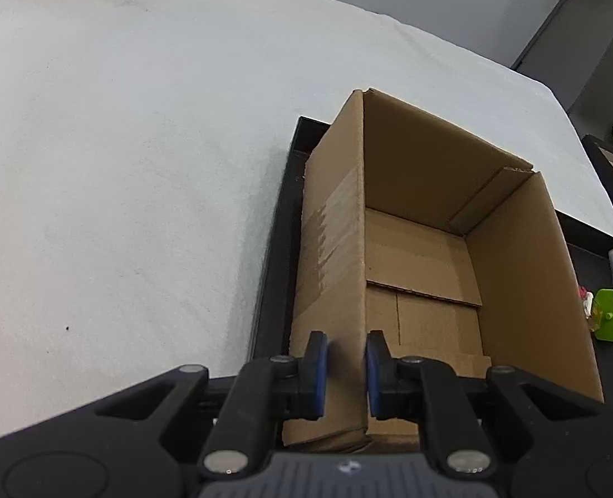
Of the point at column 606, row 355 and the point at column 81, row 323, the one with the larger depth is the point at column 606, row 355.
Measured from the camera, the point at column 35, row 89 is 11.3 inches away.
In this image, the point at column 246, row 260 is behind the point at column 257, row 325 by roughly 1.8 inches.
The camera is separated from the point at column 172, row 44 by 14.7 inches.
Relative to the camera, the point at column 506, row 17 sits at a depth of 51.5 inches.
